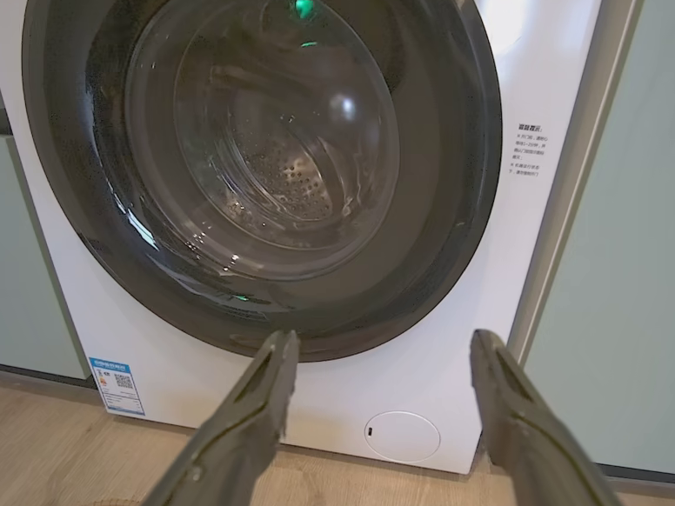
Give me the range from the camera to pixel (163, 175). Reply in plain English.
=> It's 51.4 centimetres away.
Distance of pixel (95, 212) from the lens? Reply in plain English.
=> The depth is 51.5 centimetres.
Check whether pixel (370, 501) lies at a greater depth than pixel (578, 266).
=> yep
